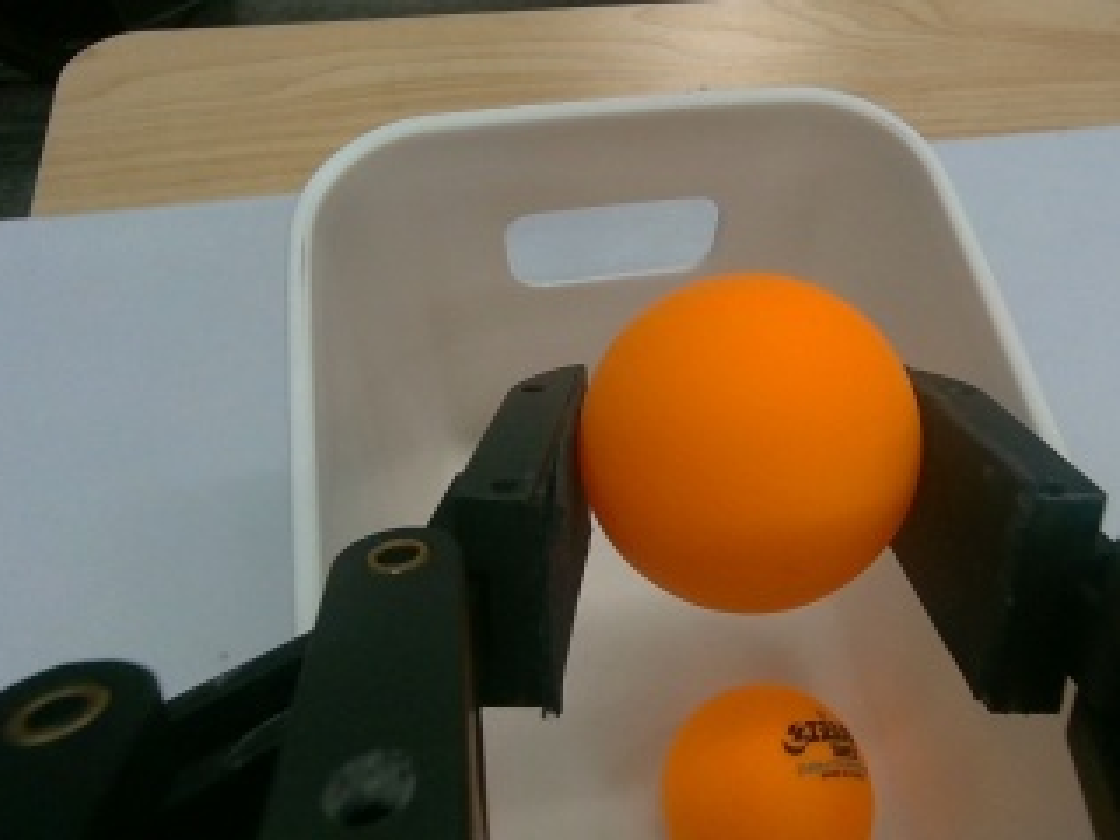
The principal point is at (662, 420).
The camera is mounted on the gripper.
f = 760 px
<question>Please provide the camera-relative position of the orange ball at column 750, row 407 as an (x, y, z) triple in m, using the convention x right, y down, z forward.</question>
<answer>0.010, -0.001, 0.083</answer>
